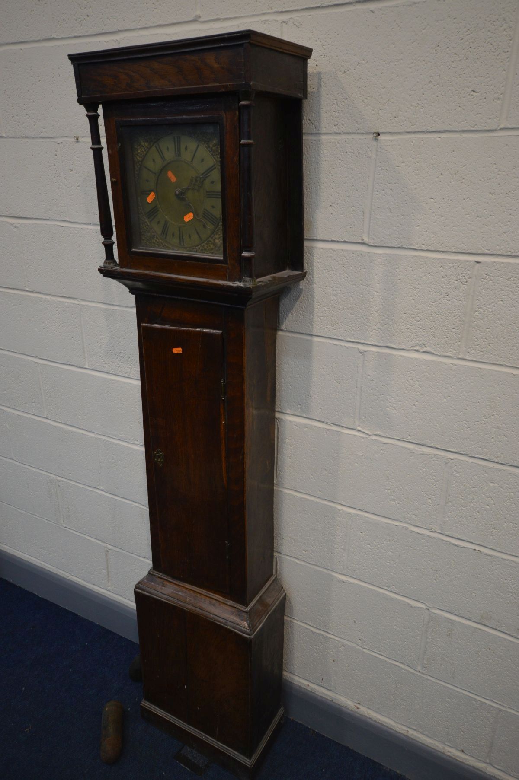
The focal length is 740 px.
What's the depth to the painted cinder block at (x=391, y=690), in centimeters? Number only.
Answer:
134.3
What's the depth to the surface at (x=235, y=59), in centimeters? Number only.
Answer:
93.6
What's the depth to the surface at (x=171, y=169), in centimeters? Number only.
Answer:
103.5
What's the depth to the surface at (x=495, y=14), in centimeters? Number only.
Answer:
95.7
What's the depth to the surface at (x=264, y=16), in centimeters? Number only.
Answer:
108.6
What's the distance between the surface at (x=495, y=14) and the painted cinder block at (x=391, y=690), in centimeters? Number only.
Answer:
109.8
